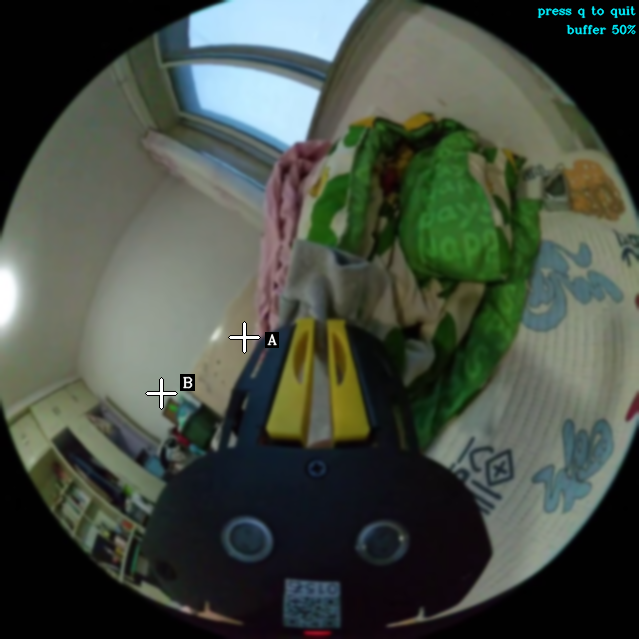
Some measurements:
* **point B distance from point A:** 2.01 meters
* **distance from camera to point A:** 2.84 meters
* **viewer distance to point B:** 2.63 meters
